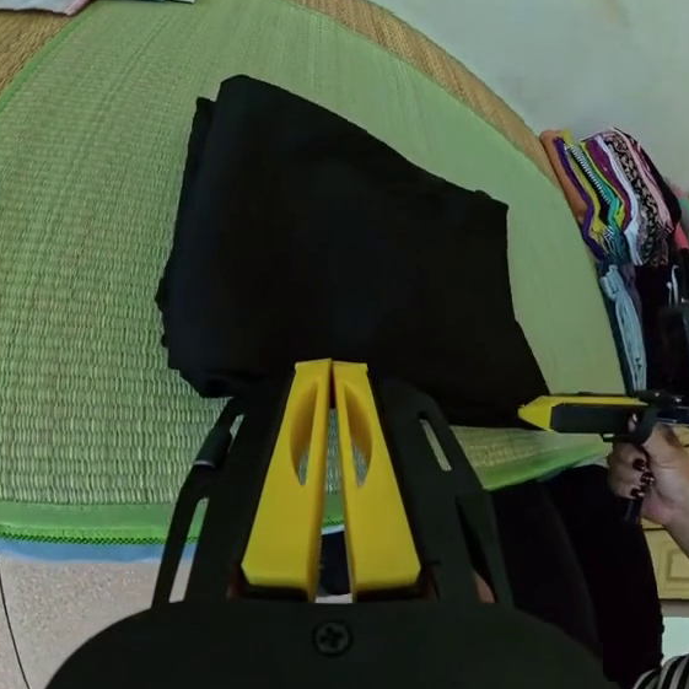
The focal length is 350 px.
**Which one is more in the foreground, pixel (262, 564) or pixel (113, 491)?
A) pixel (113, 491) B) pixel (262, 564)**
B

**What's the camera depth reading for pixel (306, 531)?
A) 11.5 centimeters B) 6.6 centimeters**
B

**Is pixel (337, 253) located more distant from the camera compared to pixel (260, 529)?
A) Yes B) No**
A

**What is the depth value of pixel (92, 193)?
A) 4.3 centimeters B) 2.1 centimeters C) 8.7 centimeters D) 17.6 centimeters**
D

